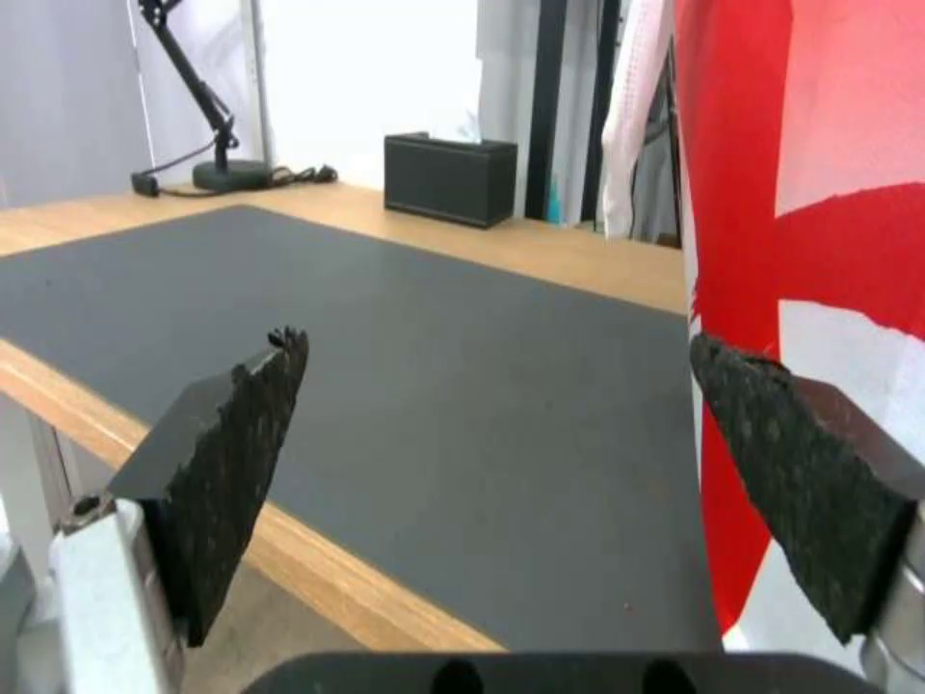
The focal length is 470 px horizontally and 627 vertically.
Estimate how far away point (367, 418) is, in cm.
34.0
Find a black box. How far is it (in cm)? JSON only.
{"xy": [454, 181], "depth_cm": 75.7}
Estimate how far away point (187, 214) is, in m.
0.725
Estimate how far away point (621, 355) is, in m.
0.435
